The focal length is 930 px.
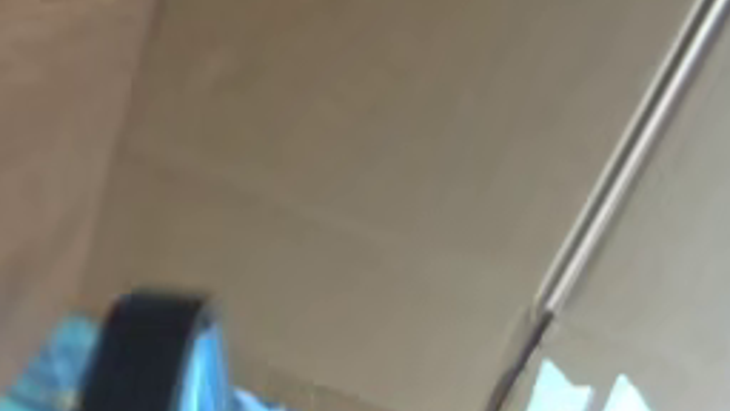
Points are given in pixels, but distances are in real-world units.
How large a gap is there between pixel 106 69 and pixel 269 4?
6.14 inches

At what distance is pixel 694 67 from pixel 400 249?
0.965 ft

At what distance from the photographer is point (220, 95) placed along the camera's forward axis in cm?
84.5

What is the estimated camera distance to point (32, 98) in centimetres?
60.3

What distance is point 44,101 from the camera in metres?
0.631

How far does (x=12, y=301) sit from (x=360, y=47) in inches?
14.41

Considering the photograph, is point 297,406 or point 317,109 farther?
point 297,406

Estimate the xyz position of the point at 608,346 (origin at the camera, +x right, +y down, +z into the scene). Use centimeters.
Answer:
(22.0, 12.9, 90.3)

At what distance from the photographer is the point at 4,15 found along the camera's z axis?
0.511 m

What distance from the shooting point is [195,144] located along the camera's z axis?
2.848 feet

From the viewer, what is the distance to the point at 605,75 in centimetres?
79.9

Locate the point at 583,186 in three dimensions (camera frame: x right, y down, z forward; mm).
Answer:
(185, -17, 841)

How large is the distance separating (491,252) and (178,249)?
30.3cm

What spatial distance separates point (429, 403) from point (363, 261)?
16.9 centimetres

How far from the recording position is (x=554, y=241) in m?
0.865

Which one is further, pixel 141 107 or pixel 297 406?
pixel 297 406

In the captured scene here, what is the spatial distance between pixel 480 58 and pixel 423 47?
0.049 metres

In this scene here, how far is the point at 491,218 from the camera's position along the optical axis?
0.863 meters

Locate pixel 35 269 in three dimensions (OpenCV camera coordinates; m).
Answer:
(-0.282, 0.055, 0.764)

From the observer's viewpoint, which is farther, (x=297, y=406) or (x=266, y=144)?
(x=297, y=406)

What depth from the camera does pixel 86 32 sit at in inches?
26.22
